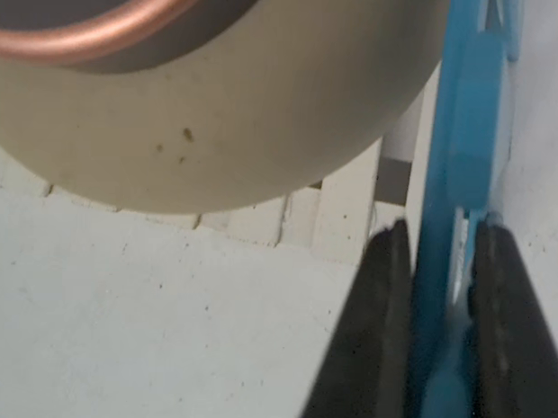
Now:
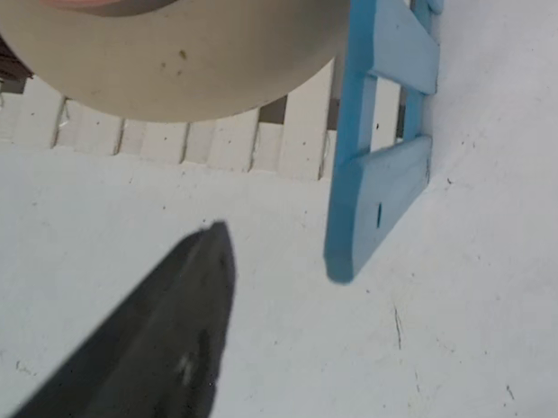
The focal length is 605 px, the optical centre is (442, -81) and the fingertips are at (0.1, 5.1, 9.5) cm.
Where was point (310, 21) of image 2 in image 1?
[368, 89]
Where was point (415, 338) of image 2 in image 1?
out of view
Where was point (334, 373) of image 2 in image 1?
out of view
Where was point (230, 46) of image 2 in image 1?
[256, 124]
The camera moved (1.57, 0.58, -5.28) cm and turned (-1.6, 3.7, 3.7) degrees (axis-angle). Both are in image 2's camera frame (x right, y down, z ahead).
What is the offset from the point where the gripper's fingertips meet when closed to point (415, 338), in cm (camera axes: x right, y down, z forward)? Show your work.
Match in image 1: out of view, so can't triangulate
Depth ≈ 25.9 cm
Right of the camera ≈ -1.1 cm
Down from the camera ≈ 16.7 cm
From the fingertips = (right, down, depth) - fingertips = (-1.1, 16.7, 25.9) - (0.1, 5.1, 9.5) = (-1.2, 11.6, 16.4) cm
Is that point where the fingertips would close? no
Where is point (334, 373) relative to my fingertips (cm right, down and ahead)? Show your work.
Match in image 1: out of view, so can't triangulate
Depth ≈ 25.7 cm
Right of the camera ≈ -4.6 cm
Down from the camera ≈ 18.0 cm
From the fingertips = (right, down, depth) - fingertips = (-4.6, 18.0, 25.7) - (0.1, 5.1, 9.5) = (-4.7, 12.9, 16.2) cm
Is that point where the fingertips would close? no
